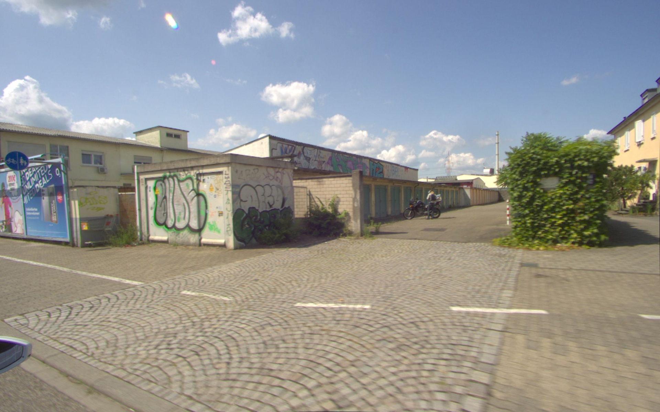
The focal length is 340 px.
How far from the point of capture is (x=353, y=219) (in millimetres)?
12199

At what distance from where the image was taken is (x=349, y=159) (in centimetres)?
2817

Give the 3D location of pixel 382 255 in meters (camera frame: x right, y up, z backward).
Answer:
(1.30, -1.05, -8.49)

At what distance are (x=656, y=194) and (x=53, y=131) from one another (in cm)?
4574

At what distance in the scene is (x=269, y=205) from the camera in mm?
11118

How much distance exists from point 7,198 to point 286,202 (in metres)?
13.0

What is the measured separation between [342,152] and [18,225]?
19862mm

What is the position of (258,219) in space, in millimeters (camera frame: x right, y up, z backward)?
(-2273, -211, -10688)

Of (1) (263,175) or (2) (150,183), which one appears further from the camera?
(2) (150,183)

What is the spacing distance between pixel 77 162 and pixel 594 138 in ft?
125

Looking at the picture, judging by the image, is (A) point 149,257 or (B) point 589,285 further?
(A) point 149,257

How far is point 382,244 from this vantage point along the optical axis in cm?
1016

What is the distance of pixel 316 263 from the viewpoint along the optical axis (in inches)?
309

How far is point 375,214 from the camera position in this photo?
70.1 ft

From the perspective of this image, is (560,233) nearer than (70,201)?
Yes

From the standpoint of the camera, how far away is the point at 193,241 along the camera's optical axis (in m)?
10.7

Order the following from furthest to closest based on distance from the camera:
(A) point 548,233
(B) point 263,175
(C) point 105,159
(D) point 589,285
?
(C) point 105,159, (B) point 263,175, (A) point 548,233, (D) point 589,285

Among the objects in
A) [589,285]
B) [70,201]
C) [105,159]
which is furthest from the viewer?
[105,159]

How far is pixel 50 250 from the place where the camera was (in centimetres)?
1085

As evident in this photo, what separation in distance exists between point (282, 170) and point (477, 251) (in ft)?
21.8

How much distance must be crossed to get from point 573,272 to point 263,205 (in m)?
8.20

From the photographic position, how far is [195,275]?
22.6ft

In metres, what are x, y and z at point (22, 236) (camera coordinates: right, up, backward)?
(-13.12, -0.99, -14.38)
